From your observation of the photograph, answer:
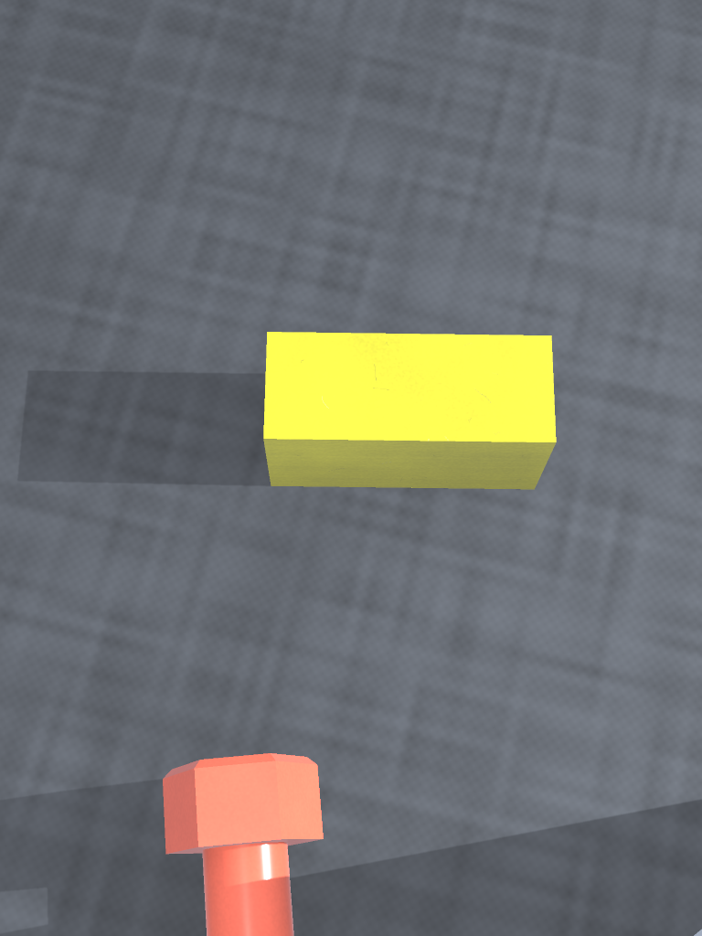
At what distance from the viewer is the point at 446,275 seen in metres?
0.36

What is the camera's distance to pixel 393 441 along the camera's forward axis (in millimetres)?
308

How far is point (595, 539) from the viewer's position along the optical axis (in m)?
0.34

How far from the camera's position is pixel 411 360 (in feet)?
1.03

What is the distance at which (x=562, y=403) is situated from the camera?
1.148ft

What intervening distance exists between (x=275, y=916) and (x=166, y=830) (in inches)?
1.27

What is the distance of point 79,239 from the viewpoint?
1.196ft

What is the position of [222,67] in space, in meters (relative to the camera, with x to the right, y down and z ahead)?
(-0.038, -0.118, 0.383)

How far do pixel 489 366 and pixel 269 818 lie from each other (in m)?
0.12

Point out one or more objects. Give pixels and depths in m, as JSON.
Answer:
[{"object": "block", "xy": [409, 409], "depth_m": 0.310}]

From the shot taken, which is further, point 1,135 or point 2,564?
point 1,135

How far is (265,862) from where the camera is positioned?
0.29m

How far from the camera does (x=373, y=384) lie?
312 mm

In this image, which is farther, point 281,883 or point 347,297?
point 347,297

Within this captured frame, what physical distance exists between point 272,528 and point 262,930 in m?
0.10

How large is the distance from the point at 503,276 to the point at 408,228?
3.0cm

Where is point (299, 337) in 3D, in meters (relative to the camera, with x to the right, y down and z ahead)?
(-0.013, -0.032, 0.316)

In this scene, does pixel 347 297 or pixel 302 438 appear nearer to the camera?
pixel 302 438
